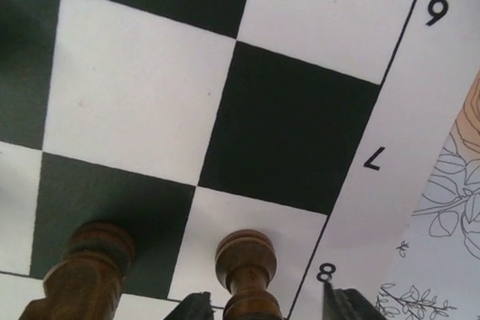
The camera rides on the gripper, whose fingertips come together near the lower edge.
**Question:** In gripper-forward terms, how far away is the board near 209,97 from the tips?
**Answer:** 1.8 centimetres

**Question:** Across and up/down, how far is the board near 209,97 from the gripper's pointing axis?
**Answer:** left by 1.6 centimetres, up by 4.9 centimetres

